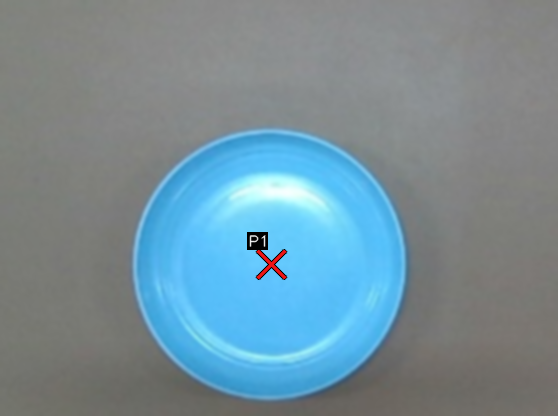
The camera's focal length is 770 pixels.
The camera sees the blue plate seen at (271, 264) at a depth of 576 millimetres.
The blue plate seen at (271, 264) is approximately 198 millimetres in width.
